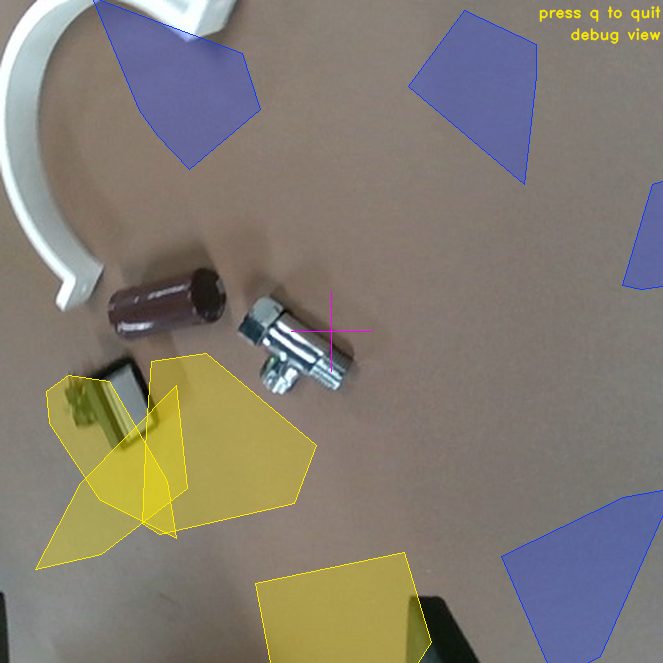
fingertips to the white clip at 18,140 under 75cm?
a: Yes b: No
a
